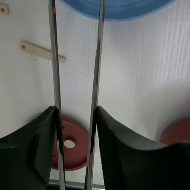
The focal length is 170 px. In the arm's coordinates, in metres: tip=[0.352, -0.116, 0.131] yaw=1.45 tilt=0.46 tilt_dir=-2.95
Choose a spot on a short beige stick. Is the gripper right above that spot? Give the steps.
Short beige stick: pixel (43, 51)
Where the gripper would land: (87, 69)
Offset right in the picture ≈ -0.068 m
Offset up in the picture ≈ 0.027 m
Picture right, in the arm's axes = (cos(yaw), sin(yaw)) = (cos(1.45), sin(1.45)) = (0.121, 0.993)
Picture up, in the arm's axes = (-sin(yaw), cos(yaw)) = (-0.993, 0.121)
Move = offset right * picture right + offset up * picture up = -0.068 * (0.121, 0.993) + 0.027 * (-0.993, 0.121) = (-0.035, -0.064) m
Goal = tip + move = (0.352, -0.116) + (-0.035, -0.064) = (0.317, -0.180) m
Distance to move = sqrt((-0.035)^2 + (-0.064)^2) = 0.073 m
Lined up (within 0.02 m)? 0.073 >= 0.02, so no
